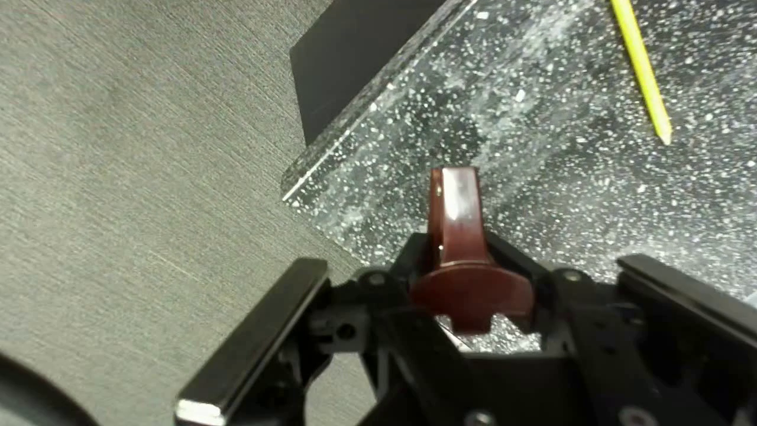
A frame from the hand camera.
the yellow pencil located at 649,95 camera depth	0.244 m
